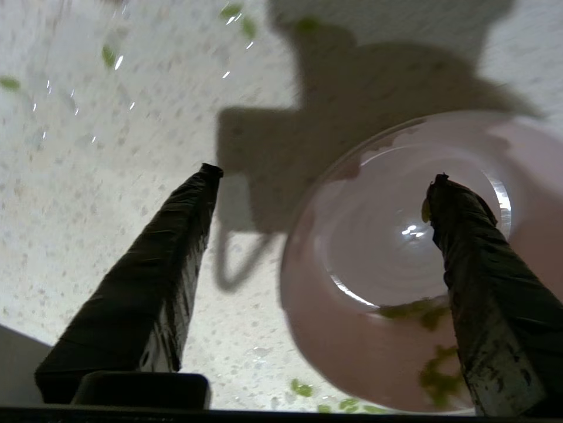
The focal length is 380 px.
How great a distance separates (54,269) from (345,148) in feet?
0.535

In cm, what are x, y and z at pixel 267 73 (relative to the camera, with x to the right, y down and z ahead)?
(-0.6, -5.9, 16.4)

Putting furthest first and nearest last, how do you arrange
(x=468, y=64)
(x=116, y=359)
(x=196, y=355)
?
(x=196, y=355) > (x=468, y=64) > (x=116, y=359)

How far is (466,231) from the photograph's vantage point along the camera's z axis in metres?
0.103

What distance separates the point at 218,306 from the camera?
8.10 inches

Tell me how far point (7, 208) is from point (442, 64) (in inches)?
8.44

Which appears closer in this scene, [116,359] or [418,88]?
[116,359]

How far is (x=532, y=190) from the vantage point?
16.7cm

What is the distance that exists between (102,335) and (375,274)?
0.148 meters

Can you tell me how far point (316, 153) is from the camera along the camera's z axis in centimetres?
17.5

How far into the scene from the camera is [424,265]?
0.189 m

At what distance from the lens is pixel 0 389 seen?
23.2cm

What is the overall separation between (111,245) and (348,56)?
146mm

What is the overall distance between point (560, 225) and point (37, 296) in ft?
0.853

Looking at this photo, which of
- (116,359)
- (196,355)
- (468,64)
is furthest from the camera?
(196,355)

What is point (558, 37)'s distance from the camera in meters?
0.155

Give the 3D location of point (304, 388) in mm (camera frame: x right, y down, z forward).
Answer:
(13, 103, 221)

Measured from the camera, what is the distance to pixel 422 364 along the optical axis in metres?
0.179

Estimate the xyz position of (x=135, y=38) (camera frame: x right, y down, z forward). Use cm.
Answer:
(-6.1, -7.3, 16.1)

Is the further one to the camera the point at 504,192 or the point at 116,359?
the point at 504,192

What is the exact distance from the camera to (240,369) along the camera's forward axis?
0.720 ft
